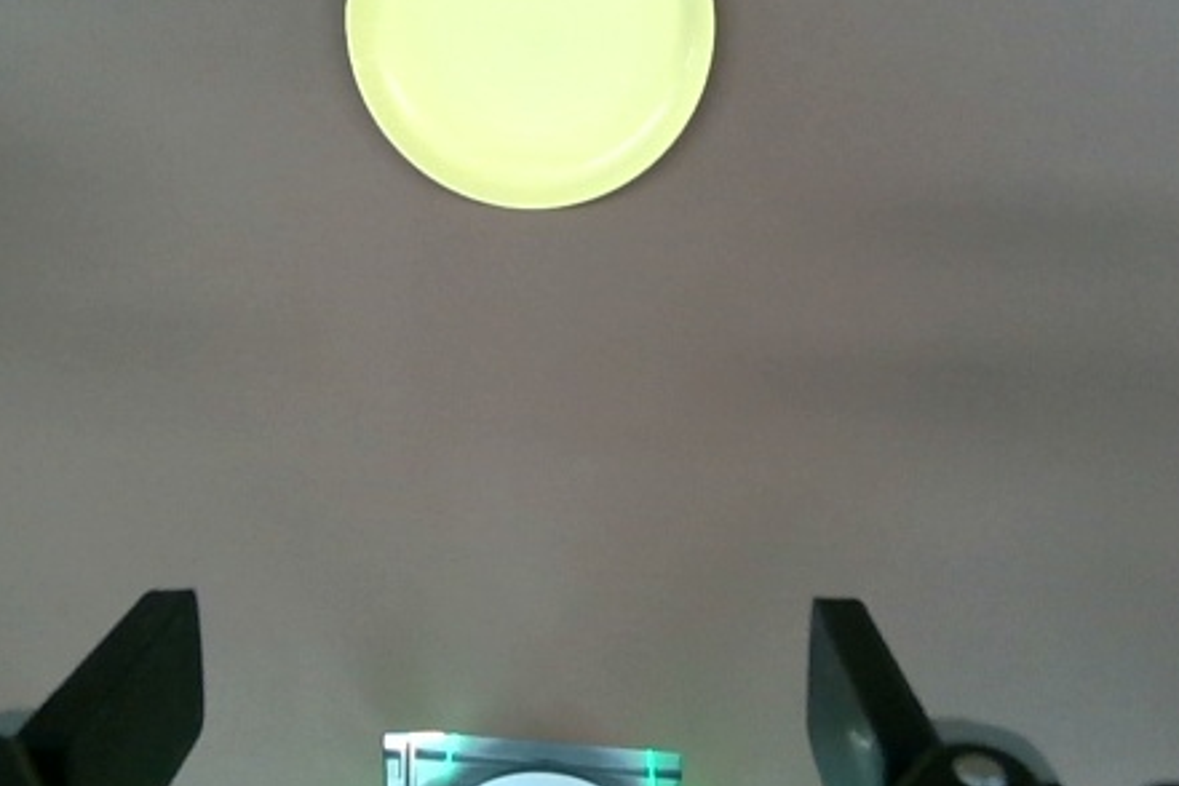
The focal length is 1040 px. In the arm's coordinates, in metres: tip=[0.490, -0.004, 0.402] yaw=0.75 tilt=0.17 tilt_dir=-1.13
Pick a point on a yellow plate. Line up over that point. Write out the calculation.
Yellow plate: at (528, 1)
Spot straight below the gripper: (593, 153)
Offset right in the image: about -0.032 m
Offset up in the image: about 0.078 m
Image right, in the arm's axes = (cos(yaw), sin(yaw)) = (cos(0.75), sin(0.75)) = (0.732, 0.682)
Image up, in the arm's axes = (-sin(yaw), cos(yaw)) = (-0.682, 0.732)
Move = offset right * image right + offset up * image up = -0.032 * (0.732, 0.682) + 0.078 * (-0.682, 0.732) = (-0.077, 0.035) m
New position = tip + move = (0.490, -0.004) + (-0.077, 0.035) = (0.413, 0.031) m
Distance to move = sqrt((-0.077)^2 + 0.035^2) = 0.085 m
Lined up already (within 0.02 m)? 0.085 >= 0.02, so no
